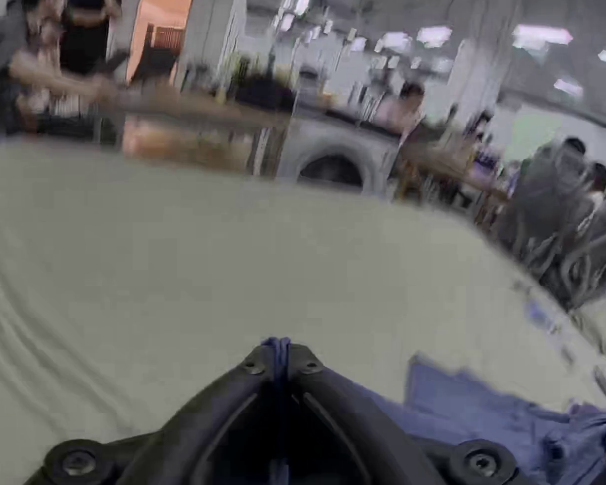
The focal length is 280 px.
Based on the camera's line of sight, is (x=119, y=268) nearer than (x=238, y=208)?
Yes

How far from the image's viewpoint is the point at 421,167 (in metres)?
1.413

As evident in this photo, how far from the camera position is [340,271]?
23.57 inches

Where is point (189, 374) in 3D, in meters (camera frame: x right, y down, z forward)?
(-0.133, 0.162, 0.301)

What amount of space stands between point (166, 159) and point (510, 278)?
1.574 meters

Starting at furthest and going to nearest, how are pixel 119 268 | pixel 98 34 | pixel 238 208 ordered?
1. pixel 98 34
2. pixel 238 208
3. pixel 119 268

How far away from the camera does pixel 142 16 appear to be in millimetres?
3734

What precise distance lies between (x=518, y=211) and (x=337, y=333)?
1.469 meters

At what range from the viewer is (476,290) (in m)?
0.711

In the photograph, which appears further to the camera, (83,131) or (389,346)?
(83,131)

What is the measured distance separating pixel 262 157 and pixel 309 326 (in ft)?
3.361

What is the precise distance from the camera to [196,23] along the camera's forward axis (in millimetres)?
4170

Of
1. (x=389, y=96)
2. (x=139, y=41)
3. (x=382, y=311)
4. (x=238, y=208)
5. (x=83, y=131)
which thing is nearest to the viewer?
(x=382, y=311)

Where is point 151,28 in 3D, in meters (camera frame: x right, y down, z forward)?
(-2.947, -4.258, 3.970)

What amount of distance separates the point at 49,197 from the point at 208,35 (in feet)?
18.916

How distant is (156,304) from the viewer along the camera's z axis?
0.366m

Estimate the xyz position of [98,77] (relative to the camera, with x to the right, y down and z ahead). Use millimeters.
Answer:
(-751, -609, 740)

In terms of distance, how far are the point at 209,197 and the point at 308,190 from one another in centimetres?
39.7

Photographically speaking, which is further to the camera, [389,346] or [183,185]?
[183,185]

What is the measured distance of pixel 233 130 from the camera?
1.058m

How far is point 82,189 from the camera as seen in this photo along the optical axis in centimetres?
52.6

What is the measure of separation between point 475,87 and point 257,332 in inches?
284.56

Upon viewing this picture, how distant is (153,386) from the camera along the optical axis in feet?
0.877
